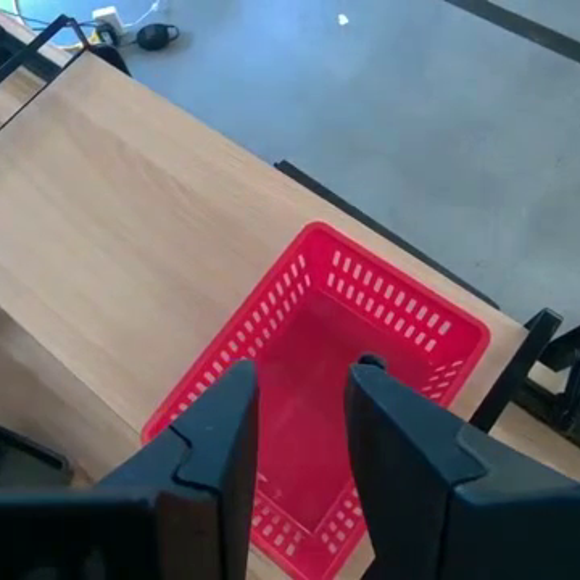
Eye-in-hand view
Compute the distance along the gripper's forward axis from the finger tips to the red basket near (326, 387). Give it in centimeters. about 17.9 centimeters
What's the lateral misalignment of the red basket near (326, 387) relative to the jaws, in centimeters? right: 3.4 centimeters
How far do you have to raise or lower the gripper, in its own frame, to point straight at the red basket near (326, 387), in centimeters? down: 10.9 centimeters
